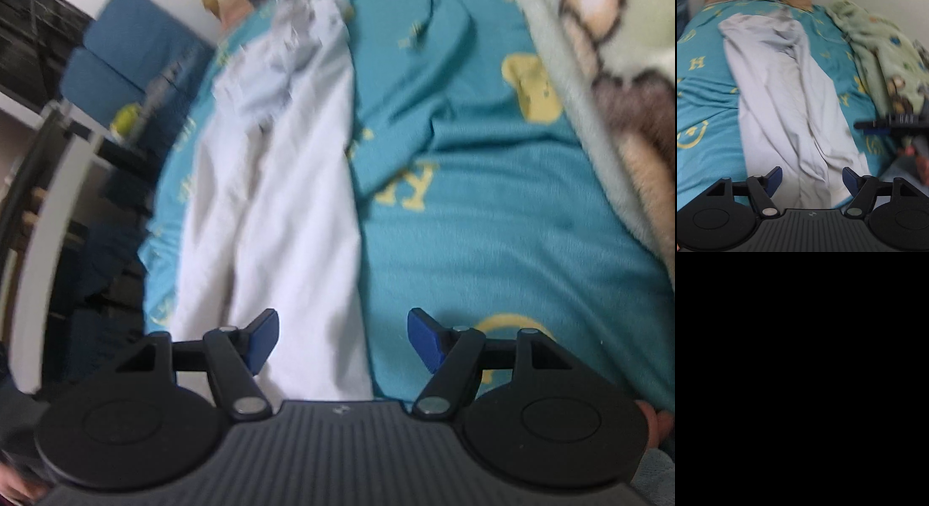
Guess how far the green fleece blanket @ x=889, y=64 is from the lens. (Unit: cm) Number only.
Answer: 37
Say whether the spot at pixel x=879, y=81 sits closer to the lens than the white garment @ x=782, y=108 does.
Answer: No.
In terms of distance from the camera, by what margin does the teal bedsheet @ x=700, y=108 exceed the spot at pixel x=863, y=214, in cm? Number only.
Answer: 16
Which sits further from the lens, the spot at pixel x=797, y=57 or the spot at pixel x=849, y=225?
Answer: spot at pixel x=797, y=57
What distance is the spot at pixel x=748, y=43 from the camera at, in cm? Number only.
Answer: 31
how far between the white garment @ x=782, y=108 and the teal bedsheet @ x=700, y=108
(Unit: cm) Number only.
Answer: 16
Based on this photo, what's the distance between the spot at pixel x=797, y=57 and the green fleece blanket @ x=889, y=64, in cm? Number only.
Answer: 29
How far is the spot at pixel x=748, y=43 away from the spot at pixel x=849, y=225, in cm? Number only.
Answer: 41
